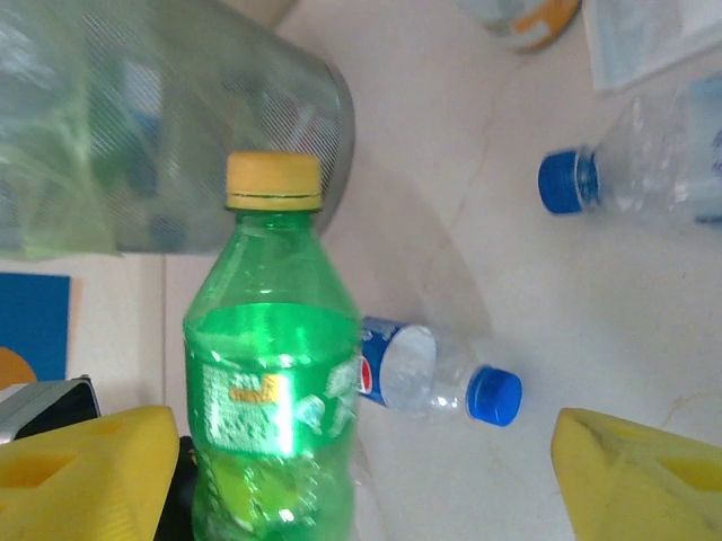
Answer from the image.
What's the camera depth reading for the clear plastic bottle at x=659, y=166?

~6.7 in

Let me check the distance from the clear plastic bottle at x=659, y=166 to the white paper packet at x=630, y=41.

~4.0 in

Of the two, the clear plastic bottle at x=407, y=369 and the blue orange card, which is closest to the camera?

the clear plastic bottle

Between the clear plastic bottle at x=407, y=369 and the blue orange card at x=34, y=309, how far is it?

~26.0 in

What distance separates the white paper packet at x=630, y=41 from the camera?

~9.0 in

